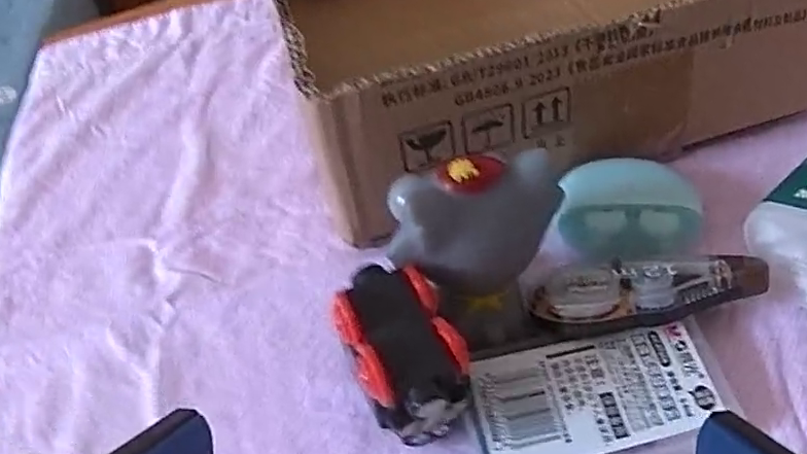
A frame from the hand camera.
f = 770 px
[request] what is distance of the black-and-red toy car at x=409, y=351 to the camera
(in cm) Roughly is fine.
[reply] ~22 centimetres
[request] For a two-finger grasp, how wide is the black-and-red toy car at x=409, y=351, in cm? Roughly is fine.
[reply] ~3 centimetres
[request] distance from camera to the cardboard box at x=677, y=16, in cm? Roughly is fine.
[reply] ~28 centimetres
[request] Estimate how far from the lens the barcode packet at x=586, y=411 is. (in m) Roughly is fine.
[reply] ~0.23 metres
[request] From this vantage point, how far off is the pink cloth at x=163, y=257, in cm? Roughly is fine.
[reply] ~31 centimetres
